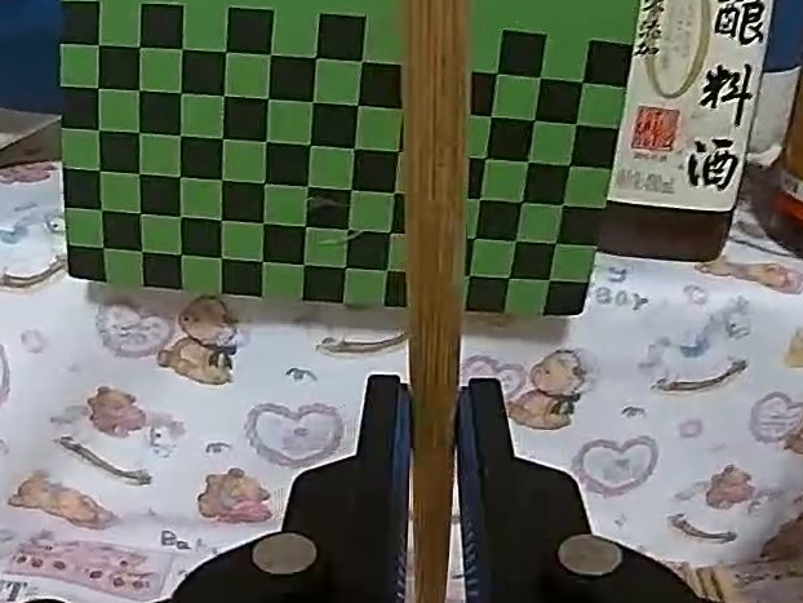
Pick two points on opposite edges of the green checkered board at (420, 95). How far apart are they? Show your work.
Actual size ≈ 17.2 cm
Opposite edges: (63, 72), (622, 109)
Apparent size = √((622 - 63)² + (109 - 72)²) = 560 px
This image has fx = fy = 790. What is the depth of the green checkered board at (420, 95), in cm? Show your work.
Depth = focal length · actual size / apparent size = 790 · 17.2 / 560 = 24.3 cm
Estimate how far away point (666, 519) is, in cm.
32.3
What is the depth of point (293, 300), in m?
0.25
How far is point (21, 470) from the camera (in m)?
0.29
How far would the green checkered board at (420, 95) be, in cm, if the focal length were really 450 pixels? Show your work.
Depth = focal length · actual size / apparent size = 450 · 17.2 / 560 = 13.8 cm
